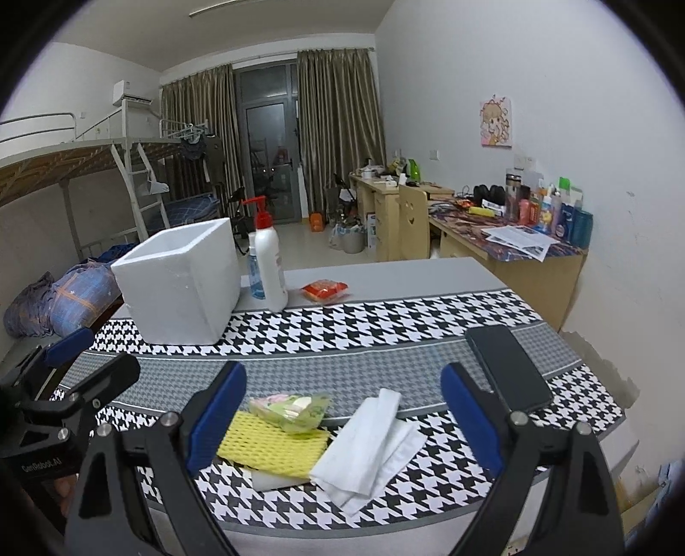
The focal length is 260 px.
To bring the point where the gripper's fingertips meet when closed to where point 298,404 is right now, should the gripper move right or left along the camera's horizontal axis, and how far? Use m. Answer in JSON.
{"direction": "left", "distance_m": 0.044}

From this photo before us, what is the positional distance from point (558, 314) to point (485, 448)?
3.863 ft

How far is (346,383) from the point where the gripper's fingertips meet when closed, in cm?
19.5

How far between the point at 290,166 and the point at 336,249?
1753 mm

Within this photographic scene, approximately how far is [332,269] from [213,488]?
19.50 inches

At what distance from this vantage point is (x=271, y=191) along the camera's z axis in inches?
146.88

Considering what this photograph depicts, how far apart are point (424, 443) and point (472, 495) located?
0.077 m

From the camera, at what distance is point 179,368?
33.0cm

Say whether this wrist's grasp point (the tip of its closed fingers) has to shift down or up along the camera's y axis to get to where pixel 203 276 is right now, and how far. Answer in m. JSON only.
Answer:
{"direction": "up", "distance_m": 0.058}

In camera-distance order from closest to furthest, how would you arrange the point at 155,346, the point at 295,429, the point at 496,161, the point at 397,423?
the point at 295,429 < the point at 397,423 < the point at 155,346 < the point at 496,161

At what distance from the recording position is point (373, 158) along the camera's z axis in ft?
11.323

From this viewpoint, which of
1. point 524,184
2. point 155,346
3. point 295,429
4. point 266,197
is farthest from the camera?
point 266,197

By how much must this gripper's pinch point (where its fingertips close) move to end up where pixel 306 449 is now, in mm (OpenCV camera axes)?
(-35, 111, 83)

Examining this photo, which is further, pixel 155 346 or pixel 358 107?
pixel 358 107

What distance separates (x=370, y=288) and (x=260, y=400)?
320 mm

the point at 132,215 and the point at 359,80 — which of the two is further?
the point at 359,80

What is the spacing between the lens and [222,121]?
291.0 centimetres

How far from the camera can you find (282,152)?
3465mm

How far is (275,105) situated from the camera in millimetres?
3094

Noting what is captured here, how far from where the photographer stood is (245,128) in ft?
10.428

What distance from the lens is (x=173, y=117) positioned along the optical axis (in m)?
2.735

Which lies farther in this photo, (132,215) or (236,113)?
(236,113)

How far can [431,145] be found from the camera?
1.986 metres

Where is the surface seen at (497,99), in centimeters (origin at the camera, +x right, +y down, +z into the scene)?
(87.0, -108.3, 98.5)

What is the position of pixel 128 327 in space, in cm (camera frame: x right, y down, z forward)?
(-46.5, 7.8, 42.3)

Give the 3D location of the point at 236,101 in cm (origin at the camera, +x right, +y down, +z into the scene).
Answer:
(-157.0, -280.3, 288.7)

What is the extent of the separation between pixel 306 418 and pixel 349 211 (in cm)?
313.8
